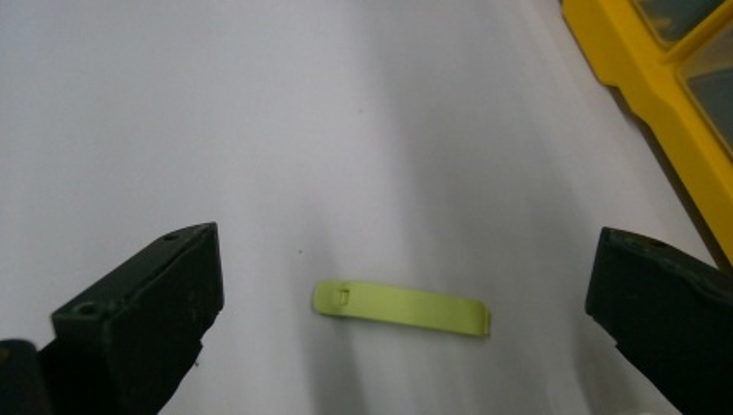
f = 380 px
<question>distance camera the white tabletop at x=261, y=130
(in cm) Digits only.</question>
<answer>17</answer>
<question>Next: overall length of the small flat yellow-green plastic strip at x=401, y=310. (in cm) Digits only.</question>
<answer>7</answer>
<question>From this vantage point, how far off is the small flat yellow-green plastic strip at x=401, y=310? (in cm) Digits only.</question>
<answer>14</answer>
